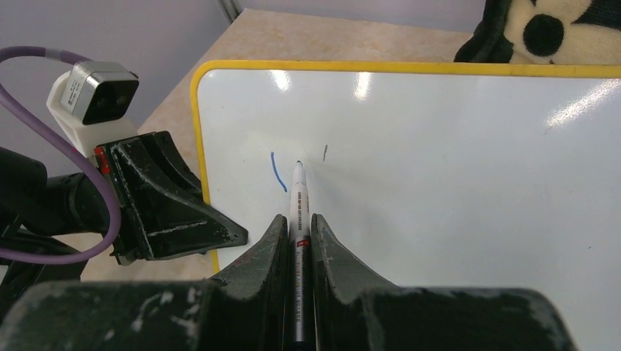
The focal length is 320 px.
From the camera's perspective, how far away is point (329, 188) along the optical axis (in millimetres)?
212

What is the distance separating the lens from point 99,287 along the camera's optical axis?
33 mm

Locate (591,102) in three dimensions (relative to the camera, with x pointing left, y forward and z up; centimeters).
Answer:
(-12.6, 14.1, 3.4)

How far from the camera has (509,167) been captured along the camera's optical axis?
164 mm

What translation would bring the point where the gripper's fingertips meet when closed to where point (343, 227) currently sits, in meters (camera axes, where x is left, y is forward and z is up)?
(-0.027, 0.071, -0.014)

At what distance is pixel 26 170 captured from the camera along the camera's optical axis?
244mm

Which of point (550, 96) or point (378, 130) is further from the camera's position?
point (378, 130)

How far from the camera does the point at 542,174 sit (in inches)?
6.27

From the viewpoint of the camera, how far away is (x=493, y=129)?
0.526 ft

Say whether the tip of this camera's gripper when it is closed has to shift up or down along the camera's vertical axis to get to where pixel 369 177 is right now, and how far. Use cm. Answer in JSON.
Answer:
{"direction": "up", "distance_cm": 2.1}

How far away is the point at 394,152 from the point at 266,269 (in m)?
0.13

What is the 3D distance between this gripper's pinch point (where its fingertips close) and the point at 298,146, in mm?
73

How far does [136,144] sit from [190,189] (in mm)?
54

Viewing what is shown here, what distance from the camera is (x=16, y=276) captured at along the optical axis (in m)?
0.24

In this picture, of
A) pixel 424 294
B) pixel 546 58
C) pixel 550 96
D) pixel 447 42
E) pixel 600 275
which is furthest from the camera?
pixel 447 42

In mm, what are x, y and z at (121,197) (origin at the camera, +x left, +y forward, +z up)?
(143, 238, -15)

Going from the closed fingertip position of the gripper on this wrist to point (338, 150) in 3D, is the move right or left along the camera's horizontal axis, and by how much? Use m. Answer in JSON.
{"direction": "right", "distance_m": 0.022}

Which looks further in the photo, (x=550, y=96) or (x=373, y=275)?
(x=550, y=96)

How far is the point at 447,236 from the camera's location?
19.3 centimetres

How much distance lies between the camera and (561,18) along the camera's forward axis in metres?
0.24

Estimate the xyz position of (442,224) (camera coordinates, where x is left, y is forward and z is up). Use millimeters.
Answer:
(-80, 191, -29)

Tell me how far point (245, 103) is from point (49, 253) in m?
0.21

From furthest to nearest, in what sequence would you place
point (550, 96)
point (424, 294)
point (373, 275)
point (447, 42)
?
point (447, 42) > point (550, 96) > point (373, 275) > point (424, 294)

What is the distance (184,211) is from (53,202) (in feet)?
0.37

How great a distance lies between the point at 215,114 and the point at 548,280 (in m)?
0.23

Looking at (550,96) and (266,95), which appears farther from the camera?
(266,95)

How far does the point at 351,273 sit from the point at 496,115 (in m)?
0.13
